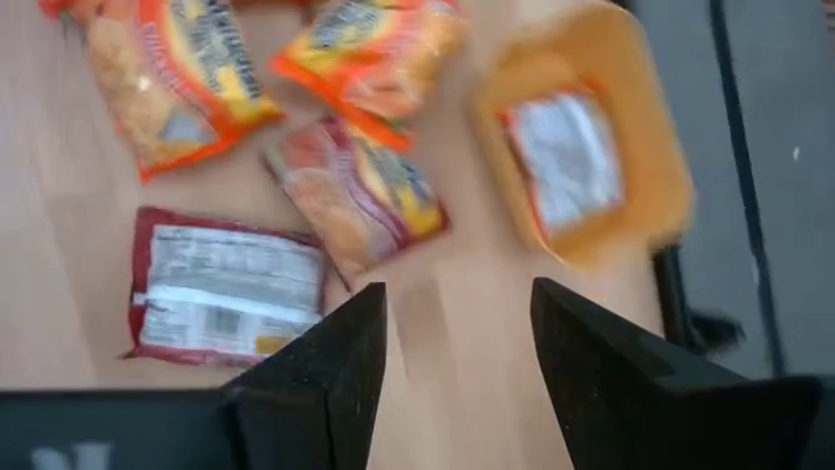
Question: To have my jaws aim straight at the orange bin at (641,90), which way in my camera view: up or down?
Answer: up

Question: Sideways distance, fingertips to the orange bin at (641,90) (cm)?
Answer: right by 18.4 cm

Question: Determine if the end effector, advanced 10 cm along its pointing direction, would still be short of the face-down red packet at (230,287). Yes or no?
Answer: yes

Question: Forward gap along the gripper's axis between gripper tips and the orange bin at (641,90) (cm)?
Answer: 29.3 cm

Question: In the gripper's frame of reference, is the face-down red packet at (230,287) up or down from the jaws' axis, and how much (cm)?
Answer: down by 9.1 cm

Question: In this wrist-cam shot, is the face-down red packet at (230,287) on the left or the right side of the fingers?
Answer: left

